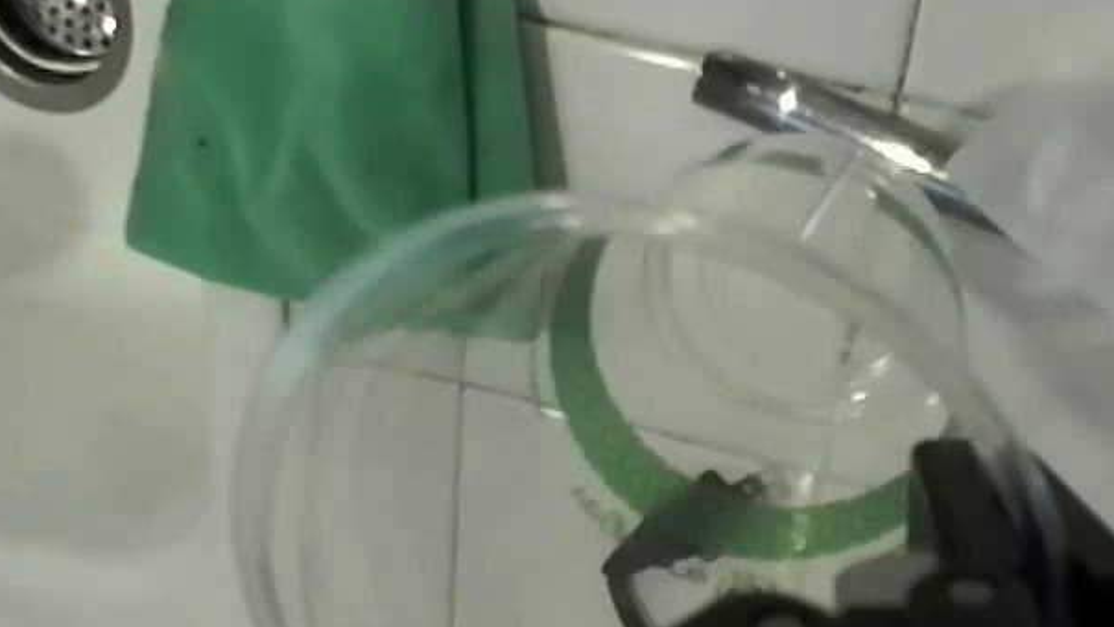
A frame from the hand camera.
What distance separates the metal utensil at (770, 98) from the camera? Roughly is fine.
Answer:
About 33 centimeters.
